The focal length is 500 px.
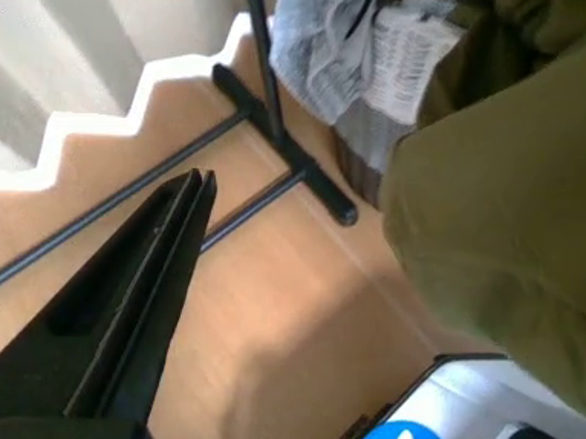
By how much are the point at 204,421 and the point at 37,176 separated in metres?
0.504

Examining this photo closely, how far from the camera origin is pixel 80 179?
91.5cm

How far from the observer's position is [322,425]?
74.5cm

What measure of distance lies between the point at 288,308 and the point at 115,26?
521 millimetres

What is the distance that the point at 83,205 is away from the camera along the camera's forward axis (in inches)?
35.46

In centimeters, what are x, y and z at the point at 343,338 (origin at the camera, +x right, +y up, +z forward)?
(7.9, -18.4, 78.4)

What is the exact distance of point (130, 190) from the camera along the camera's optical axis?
2.916 ft

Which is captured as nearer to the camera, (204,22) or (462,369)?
(462,369)

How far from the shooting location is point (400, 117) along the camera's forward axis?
1.827 feet

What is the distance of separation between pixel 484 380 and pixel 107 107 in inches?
28.90

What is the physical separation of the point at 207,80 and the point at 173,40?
0.095 metres

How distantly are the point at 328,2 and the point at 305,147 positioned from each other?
47.4cm

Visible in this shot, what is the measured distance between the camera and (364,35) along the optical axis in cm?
45.8

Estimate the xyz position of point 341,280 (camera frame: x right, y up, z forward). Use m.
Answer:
(0.080, -0.097, 0.810)

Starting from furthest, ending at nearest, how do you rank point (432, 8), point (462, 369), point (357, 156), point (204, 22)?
point (204, 22) > point (357, 156) > point (462, 369) > point (432, 8)

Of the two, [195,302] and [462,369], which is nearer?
[462,369]

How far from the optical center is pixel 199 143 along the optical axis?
2.988ft

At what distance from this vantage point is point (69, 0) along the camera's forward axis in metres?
0.714

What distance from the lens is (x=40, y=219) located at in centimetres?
89.5

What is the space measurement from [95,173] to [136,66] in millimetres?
201

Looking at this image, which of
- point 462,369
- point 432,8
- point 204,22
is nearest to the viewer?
point 432,8

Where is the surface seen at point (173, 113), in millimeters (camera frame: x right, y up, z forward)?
(-215, 195, 946)

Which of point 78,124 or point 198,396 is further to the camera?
point 78,124
